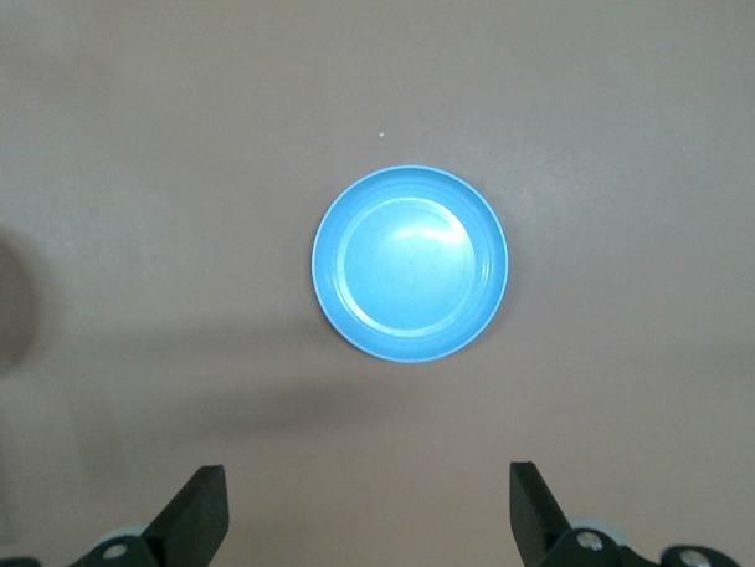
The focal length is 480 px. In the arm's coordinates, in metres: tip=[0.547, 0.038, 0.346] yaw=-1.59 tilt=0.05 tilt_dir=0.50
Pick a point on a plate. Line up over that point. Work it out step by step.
Plate: pixel (410, 254)
Going straight down, the gripper lands at: (395, 330)
Gap right in the image ≈ 0.017 m
Gap up in the image ≈ 0.078 m
Image right, in the arm's axes = (cos(yaw), sin(yaw)) = (cos(-1.59), sin(-1.59)) = (-0.019, -1.000)
Image up, in the arm's axes = (-sin(yaw), cos(yaw)) = (1.000, -0.019)
Move = gap right * image right + gap up * image up = 0.017 * (-0.019, -1.000) + 0.078 * (1.000, -0.019) = (0.078, -0.018) m
Target = tip + move = (0.547, 0.038) + (0.078, -0.018) = (0.625, 0.020) m
Length of the move = sqrt(0.078^2 + (-0.018)^2) = 0.080 m
Already lined up (within 0.02 m)? 0.080 >= 0.02, so no
